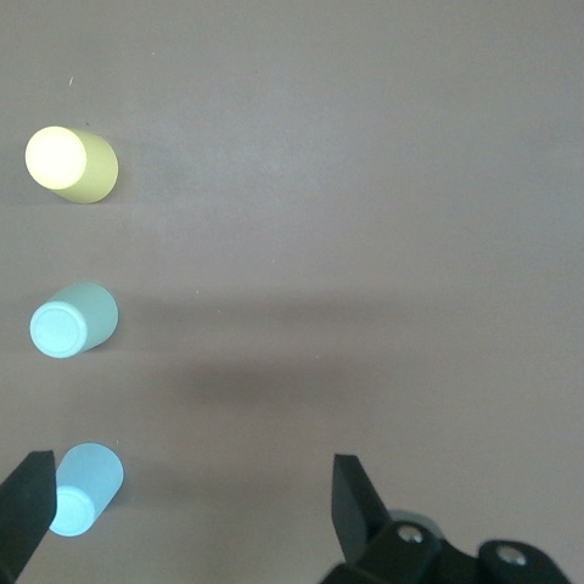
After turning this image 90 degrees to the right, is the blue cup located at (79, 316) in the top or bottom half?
Top
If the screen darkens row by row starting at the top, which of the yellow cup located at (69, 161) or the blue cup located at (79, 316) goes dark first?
The yellow cup
